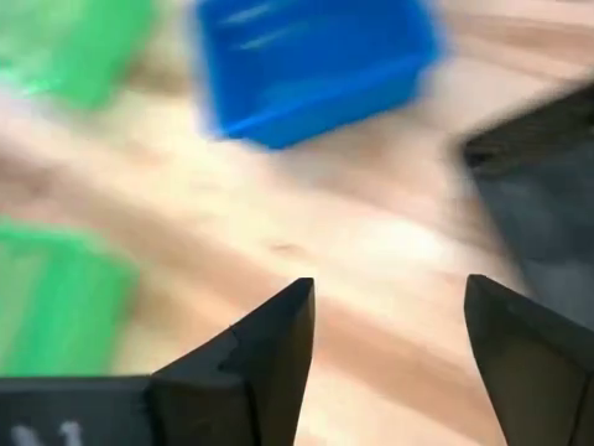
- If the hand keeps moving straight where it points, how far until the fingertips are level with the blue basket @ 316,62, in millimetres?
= 275
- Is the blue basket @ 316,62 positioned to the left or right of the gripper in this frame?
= left
